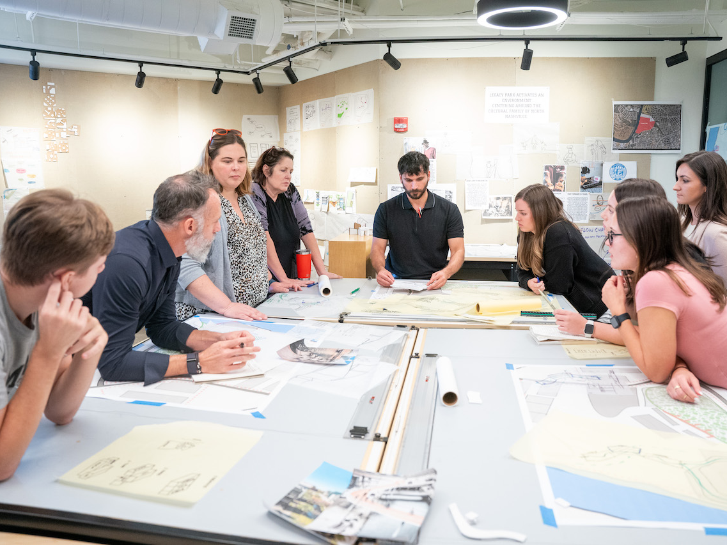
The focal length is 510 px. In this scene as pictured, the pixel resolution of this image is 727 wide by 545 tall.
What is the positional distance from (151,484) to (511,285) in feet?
7.49

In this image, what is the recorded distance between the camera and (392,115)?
4920 millimetres

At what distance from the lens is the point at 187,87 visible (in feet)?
18.3

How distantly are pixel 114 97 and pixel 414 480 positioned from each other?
216 inches

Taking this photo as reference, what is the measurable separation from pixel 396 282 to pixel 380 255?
55cm

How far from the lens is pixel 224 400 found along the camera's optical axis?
4.60 feet

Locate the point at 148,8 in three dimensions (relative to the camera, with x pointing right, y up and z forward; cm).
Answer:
(-143, 176, 344)

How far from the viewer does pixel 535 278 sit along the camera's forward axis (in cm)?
267

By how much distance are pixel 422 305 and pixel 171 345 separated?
1166mm

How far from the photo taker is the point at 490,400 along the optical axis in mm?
1420

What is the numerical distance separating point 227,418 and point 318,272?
1.84 m

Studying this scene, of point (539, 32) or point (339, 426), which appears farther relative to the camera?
point (539, 32)

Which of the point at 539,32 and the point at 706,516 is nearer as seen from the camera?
the point at 706,516

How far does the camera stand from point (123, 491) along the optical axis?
99 cm

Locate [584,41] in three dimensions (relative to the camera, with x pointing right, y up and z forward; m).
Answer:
(1.90, 1.99, 4.34)

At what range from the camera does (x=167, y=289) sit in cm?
181

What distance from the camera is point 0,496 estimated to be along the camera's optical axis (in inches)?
39.3

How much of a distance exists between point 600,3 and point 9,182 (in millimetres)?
5731

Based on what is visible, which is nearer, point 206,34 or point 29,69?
point 206,34

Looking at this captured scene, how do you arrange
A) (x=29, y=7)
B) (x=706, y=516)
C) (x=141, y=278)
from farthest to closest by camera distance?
1. (x=29, y=7)
2. (x=141, y=278)
3. (x=706, y=516)

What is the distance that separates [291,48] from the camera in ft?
16.4

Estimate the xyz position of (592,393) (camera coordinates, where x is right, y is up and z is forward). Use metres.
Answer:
(0.65, -0.35, 1.44)

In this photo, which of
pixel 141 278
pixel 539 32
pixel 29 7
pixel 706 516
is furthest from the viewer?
pixel 539 32
